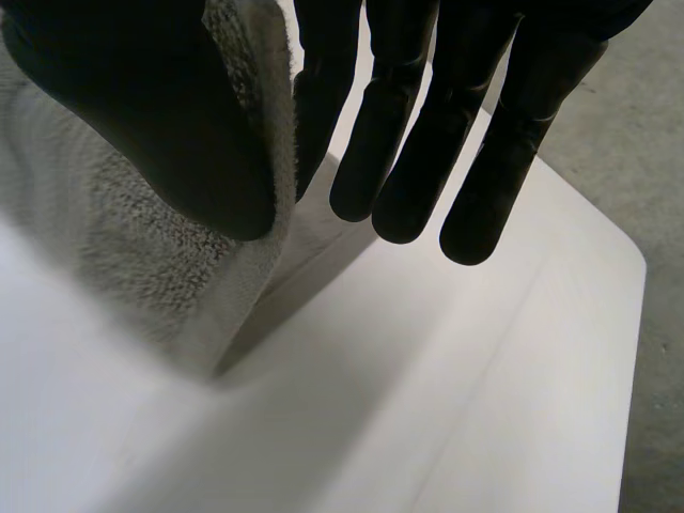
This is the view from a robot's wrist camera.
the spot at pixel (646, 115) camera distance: 54.5 cm.
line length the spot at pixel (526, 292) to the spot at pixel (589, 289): 11.7 cm.
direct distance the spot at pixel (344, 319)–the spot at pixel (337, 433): 7.8 cm.
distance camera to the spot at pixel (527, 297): 38.9 cm.
